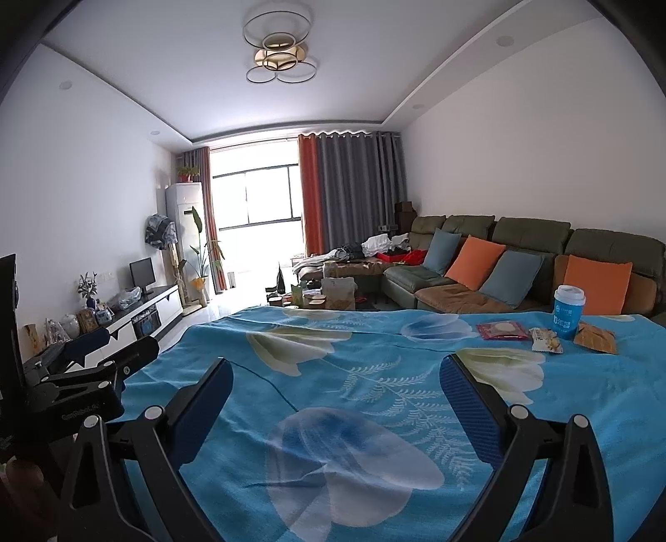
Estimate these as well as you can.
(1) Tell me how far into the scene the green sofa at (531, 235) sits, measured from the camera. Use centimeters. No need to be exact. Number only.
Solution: 129
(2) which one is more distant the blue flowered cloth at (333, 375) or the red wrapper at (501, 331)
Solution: red wrapper
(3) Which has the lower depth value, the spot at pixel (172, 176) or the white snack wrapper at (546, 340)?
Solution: white snack wrapper at (546, 340)
